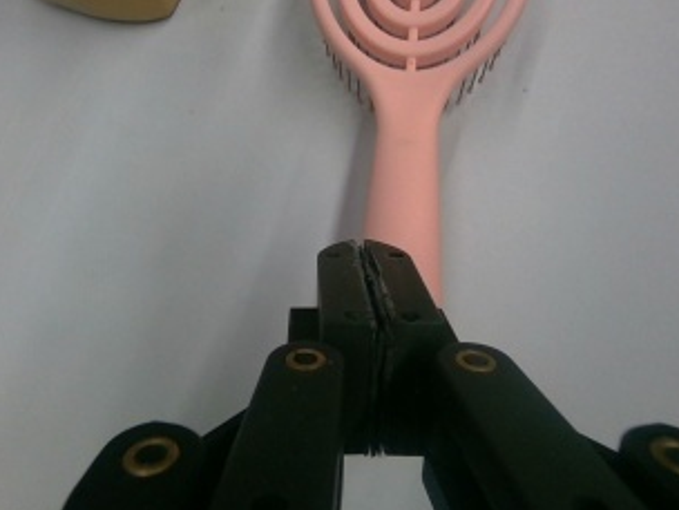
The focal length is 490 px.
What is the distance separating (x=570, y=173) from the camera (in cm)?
18.0

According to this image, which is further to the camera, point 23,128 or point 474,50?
point 23,128

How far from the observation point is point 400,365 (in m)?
0.079

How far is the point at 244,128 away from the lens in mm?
187

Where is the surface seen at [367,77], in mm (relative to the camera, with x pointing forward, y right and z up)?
(165, 9, 60)

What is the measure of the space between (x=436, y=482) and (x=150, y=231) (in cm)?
14.1

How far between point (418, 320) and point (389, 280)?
0.013 metres

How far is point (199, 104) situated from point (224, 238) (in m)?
0.057

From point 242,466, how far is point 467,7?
0.574 feet

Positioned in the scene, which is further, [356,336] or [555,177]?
[555,177]

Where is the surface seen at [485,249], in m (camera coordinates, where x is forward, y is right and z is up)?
(0.175, 0.052, 0.002)

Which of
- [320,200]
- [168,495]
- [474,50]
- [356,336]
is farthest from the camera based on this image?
[320,200]

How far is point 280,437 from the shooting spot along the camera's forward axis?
0.190ft

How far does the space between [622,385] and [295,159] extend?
0.448 feet

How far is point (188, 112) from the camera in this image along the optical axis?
18.9cm

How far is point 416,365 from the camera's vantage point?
0.259ft

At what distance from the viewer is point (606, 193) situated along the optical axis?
0.585 ft

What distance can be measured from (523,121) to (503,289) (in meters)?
0.065

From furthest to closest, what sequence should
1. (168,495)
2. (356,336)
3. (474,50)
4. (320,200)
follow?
(320,200) > (474,50) > (356,336) > (168,495)

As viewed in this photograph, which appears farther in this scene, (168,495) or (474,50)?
(474,50)

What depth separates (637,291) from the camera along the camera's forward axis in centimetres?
17.0

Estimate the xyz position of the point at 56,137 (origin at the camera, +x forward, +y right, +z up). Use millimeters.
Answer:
(188, -113, 47)

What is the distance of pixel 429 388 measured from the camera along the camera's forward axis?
0.076 metres
